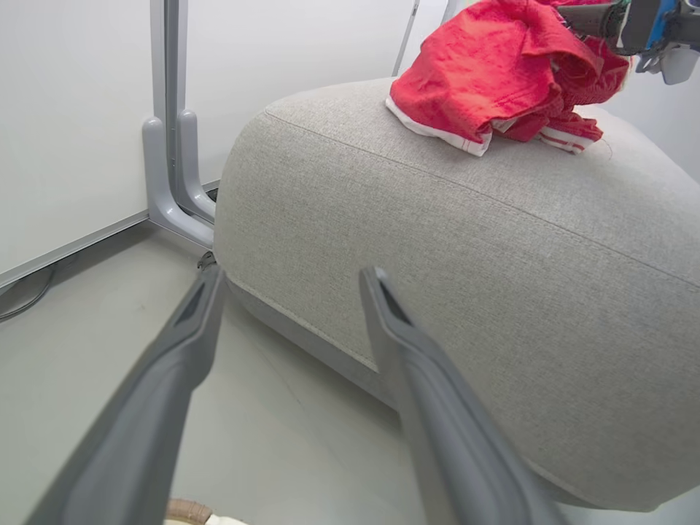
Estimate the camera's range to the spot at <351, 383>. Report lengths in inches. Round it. That's 21 inches.
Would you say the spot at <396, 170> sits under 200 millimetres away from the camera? no
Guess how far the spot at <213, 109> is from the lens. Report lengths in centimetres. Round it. Somewhere near 64 centimetres.
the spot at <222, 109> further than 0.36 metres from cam yes
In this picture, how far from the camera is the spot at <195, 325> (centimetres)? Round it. Estimated at 8 centimetres.
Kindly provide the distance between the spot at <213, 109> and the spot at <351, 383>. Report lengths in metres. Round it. Somewhere around 0.55 metres.
